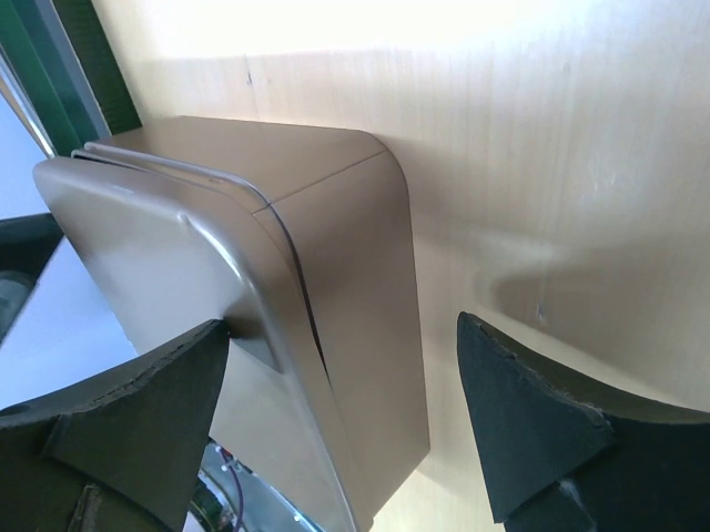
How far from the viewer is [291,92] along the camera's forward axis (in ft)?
0.544

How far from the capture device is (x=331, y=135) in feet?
0.501

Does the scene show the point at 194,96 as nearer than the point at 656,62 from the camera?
No

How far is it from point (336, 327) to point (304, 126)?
0.080 meters

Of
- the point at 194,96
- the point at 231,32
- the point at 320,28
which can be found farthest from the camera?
the point at 194,96

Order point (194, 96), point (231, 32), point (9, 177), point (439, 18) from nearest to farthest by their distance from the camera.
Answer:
point (439, 18) < point (231, 32) < point (194, 96) < point (9, 177)

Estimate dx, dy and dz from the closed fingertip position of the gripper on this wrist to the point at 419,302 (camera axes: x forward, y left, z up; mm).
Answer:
(23, -30, 6)

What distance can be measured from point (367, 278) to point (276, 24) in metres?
0.096

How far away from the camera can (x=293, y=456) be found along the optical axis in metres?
0.175

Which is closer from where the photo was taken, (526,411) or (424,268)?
(526,411)

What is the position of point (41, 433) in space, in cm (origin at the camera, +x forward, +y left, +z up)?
(6.1, 4.5, -2.3)

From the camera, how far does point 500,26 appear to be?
0.106m

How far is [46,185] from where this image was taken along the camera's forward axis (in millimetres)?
199

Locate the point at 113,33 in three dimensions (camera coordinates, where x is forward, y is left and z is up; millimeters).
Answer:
(237, 133, 129)

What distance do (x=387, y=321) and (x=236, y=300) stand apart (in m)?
0.058

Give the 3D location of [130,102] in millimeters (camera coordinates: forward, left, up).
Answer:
(281, 147, 108)

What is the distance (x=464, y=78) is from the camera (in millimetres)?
118

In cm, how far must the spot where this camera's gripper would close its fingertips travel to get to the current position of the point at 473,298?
4.7

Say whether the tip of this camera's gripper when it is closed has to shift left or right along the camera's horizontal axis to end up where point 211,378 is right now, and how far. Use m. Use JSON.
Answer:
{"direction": "left", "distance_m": 0.038}

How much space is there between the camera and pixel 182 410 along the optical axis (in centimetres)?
10.8

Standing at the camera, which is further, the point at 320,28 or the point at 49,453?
the point at 320,28

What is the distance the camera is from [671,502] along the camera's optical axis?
0.053m

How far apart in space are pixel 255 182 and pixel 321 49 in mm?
56

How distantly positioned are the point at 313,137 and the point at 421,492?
0.206 metres

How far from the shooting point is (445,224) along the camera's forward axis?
14.6 cm

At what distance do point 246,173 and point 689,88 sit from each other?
0.109 metres

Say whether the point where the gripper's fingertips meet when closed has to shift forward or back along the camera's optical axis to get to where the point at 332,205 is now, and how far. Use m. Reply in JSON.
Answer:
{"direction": "back", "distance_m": 0.021}
